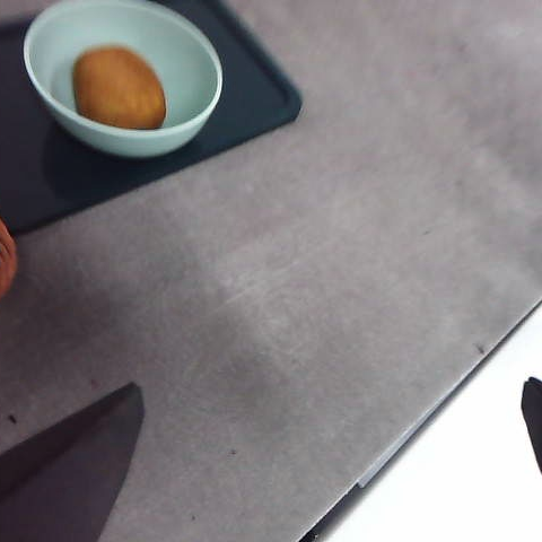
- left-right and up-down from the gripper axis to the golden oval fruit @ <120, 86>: Left 14.2 cm; up 6.7 cm.
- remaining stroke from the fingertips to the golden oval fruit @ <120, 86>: 25.6 cm.
